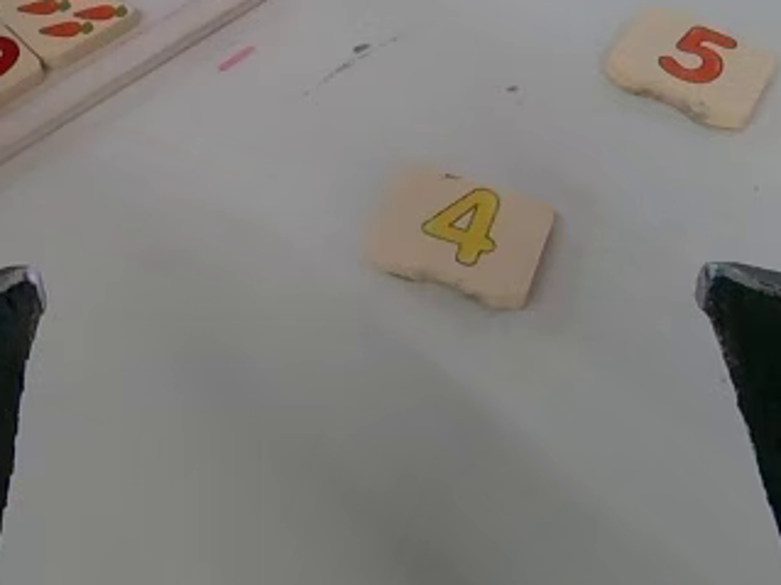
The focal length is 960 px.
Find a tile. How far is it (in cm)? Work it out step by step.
Location: (444, 228)
Edge pixels: (380, 209), (538, 261)
Span in the image = √((538 - 380)² + (261 - 209)²) = 166 px
Physical span ≈ 3.5 cm
Depth = focal length × physical span / span in the image = 960 × 3.5 / 166 = 20.2 cm
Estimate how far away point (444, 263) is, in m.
0.199
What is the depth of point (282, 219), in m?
0.210
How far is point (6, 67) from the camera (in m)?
0.235
